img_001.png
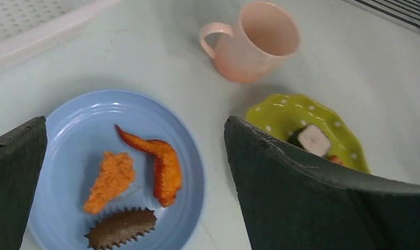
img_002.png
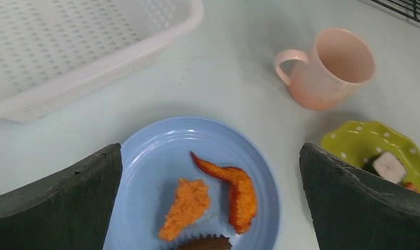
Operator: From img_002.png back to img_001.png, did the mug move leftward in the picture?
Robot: yes
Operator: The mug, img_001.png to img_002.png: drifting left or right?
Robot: right
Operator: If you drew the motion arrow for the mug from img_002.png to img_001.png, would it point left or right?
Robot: left
